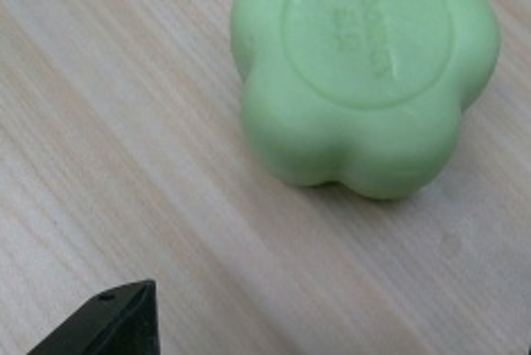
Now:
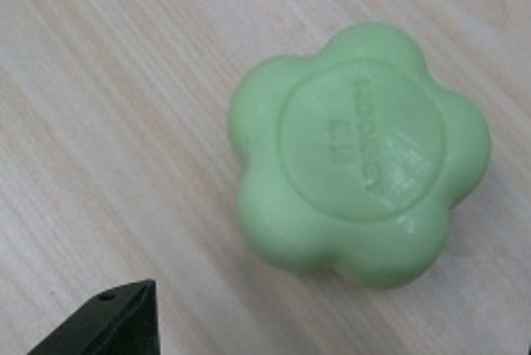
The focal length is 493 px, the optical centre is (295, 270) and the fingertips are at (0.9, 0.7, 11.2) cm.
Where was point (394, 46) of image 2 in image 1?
out of view
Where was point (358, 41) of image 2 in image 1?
out of view
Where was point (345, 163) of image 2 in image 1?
[352, 52]
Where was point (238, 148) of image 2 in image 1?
[241, 49]
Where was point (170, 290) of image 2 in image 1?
[177, 218]
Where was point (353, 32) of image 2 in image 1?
out of view
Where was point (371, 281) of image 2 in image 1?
[384, 178]
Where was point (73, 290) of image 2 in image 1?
[86, 231]
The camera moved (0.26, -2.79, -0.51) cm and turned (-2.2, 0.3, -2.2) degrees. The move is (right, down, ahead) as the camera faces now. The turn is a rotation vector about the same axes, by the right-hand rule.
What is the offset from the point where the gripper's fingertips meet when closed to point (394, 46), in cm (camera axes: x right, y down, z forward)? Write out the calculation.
Match in image 1: out of view, so can't triangulate
Estimated depth ≈ 11.8 cm
Right of the camera = (x − centre x) × depth ÷ focal length = (394 − 295) × 11.8 ÷ 493 = 2.4 cm
Down from the camera = (y − centre y) × depth ÷ focal length = (46 − 270) × 11.8 ÷ 493 = -5.4 cm
From the fingertips = (right, down, depth) − fingertips = (2.4, -5.4, 11.8) − (0.9, 0.7, 11.2) = (1.5, -6.1, 0.6) cm
If I closed now, would that point be between the fingertips? no
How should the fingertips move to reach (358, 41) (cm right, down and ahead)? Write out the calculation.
Match in image 1: out of view, so can't triangulate
Estimated depth ≈ 11.8 cm
Right of the camera = (x − centre x) × depth ÷ focal length = (358 − 295) × 11.8 ÷ 493 = 1.5 cm
Down from the camera = (y − centre y) × depth ÷ focal length = (41 − 270) × 11.8 ÷ 493 = -5.5 cm
From the fingertips = (right, down, depth) − fingertips = (1.5, -5.5, 11.8) − (0.9, 0.7, 11.2) = (0.6, -6.2, 0.6) cm
If I closed now, would that point be between the fingertips? no
